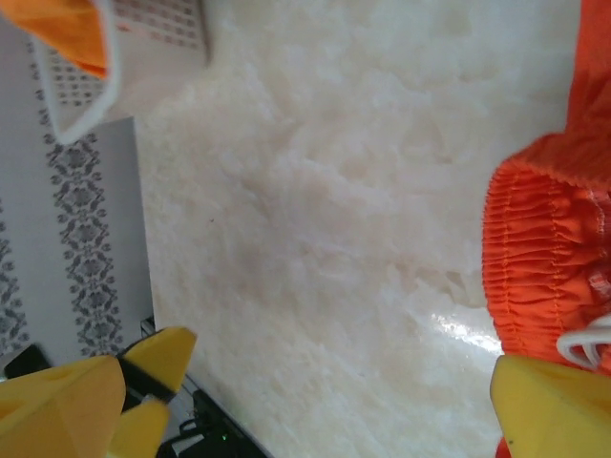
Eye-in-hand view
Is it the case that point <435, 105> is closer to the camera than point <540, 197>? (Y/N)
N

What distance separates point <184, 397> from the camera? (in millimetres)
about 588 millimetres

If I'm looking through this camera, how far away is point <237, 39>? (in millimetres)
about 333 millimetres

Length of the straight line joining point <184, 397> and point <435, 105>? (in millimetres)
about 566 millimetres

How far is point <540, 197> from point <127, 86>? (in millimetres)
about 301 millimetres

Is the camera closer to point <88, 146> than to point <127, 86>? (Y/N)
N

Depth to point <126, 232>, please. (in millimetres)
about 631 millimetres

